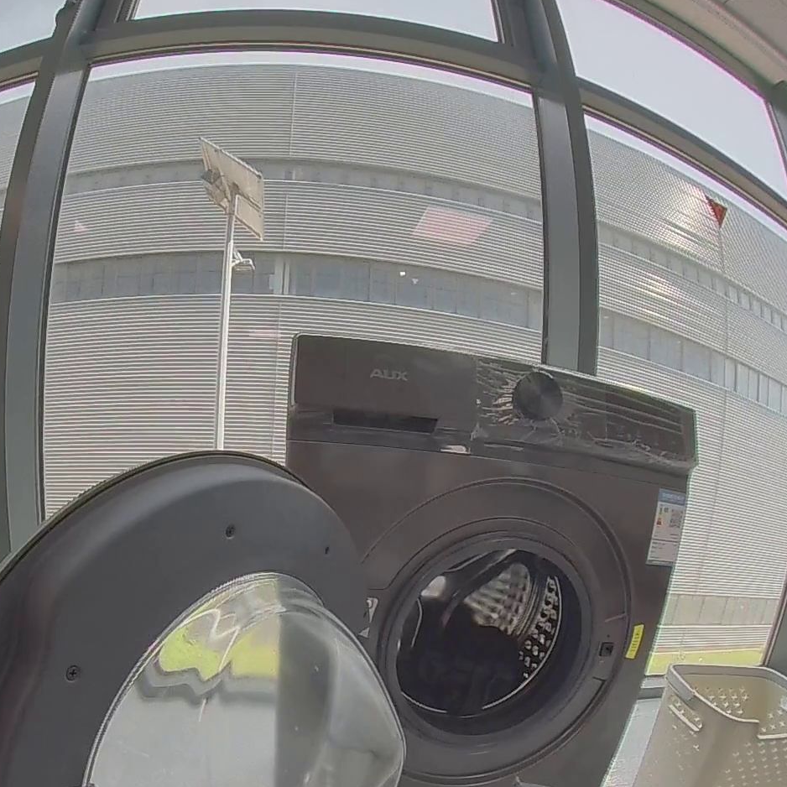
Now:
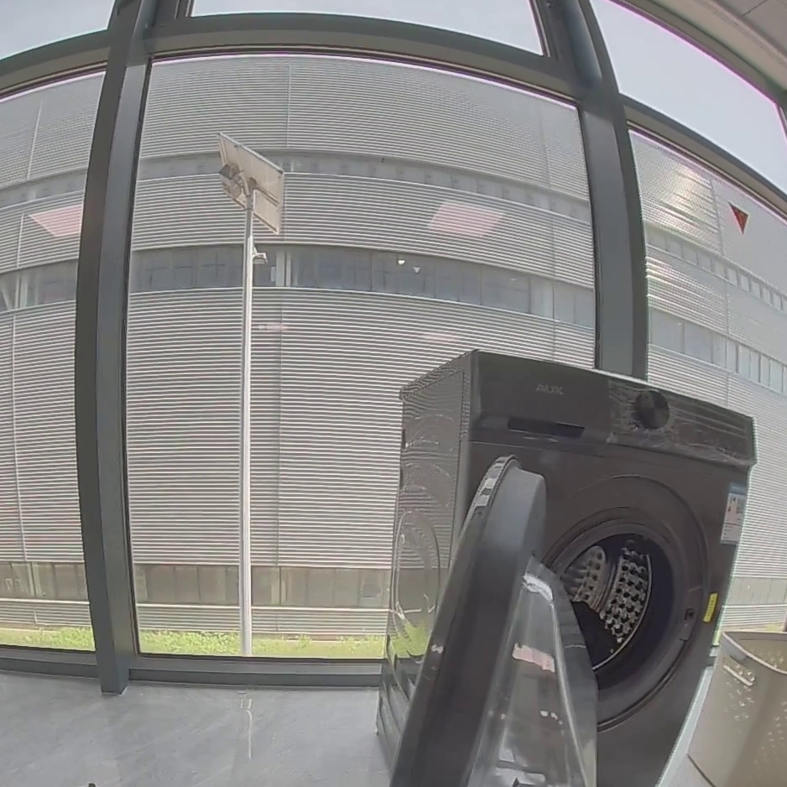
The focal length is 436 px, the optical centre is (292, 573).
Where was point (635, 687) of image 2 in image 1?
[536, 731]
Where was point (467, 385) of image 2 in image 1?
[289, 376]
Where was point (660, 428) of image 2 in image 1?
[551, 419]
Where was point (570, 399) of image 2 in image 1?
[420, 385]
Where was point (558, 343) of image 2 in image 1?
[499, 343]
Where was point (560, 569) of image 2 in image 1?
[417, 591]
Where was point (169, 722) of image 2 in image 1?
hidden
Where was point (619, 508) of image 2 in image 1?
[498, 518]
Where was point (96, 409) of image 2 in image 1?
[7, 415]
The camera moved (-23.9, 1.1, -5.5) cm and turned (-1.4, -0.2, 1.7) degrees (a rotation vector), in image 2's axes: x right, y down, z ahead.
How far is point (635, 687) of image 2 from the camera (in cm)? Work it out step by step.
Match in image 1: (536, 731)
Lens distortion: too large to triangulate
Depth by eye ≈ 65.2 cm
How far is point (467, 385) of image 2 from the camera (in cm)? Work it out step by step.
Match in image 1: (289, 376)
Lens distortion: too large to triangulate
Depth by eye ≈ 52.3 cm
